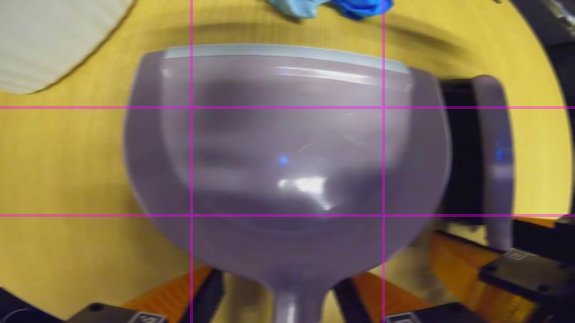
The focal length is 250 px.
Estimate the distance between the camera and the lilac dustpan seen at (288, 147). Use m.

About 0.156 m.

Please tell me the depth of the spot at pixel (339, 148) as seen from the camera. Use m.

About 0.158 m.

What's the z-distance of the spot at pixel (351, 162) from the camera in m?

About 0.157 m.

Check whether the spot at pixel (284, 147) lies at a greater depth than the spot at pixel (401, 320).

Yes.

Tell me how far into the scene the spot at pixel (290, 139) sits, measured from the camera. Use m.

About 0.156 m.

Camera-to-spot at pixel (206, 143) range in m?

About 0.152 m.

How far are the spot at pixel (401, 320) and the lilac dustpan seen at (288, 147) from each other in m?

About 0.125 m.

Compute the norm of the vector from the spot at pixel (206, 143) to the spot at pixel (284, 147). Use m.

About 0.050 m.

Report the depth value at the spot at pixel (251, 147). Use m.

About 0.155 m.

